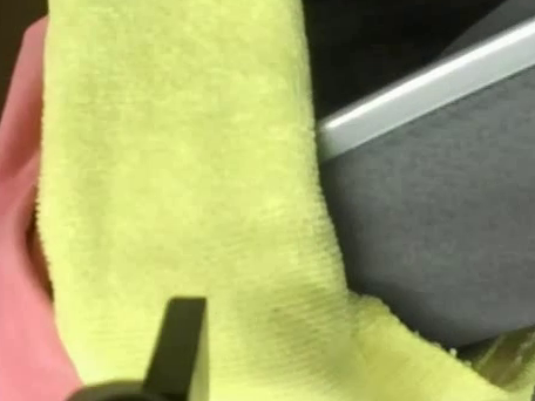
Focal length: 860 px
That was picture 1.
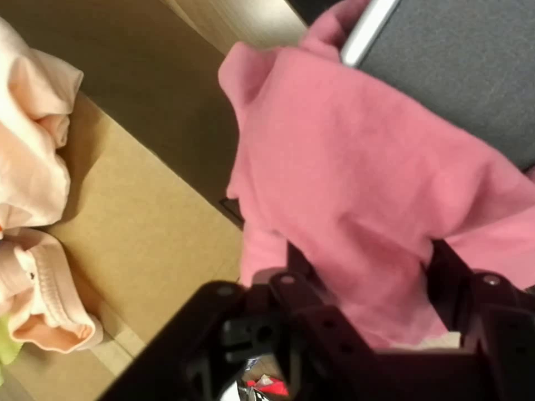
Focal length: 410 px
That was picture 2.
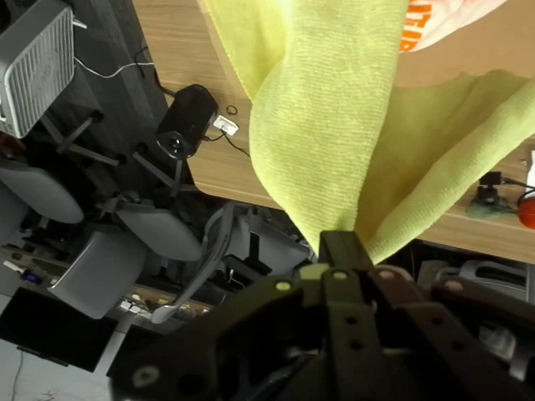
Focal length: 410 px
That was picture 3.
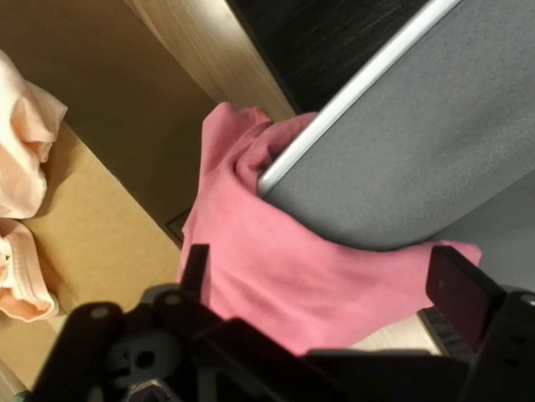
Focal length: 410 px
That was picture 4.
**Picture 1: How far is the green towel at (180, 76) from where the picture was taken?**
19.2 cm

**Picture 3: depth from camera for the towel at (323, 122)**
17.9 cm

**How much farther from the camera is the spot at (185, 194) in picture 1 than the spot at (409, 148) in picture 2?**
6.0 cm

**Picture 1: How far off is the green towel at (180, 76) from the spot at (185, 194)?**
2.7 cm

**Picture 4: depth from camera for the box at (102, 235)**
36.9 cm

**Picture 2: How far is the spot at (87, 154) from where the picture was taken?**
30.8 cm

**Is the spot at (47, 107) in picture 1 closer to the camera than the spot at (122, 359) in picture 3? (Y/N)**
Y

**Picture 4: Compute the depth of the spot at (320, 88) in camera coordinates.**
126.5 cm

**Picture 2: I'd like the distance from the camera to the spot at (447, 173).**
12.5 cm

